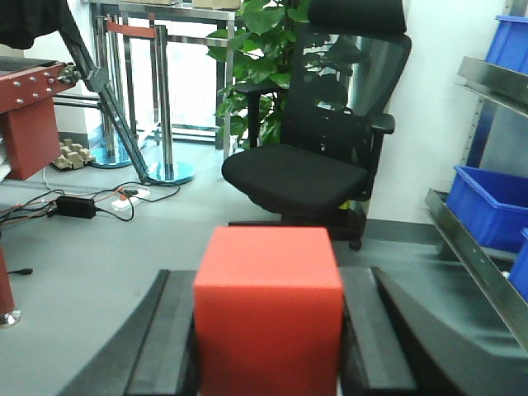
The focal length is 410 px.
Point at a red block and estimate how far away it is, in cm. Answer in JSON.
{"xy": [268, 288], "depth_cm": 8.1}
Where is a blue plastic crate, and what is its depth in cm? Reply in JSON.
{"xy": [488, 201], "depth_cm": 130.5}
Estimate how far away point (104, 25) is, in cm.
227.4
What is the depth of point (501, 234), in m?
1.296
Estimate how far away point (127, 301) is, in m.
1.467
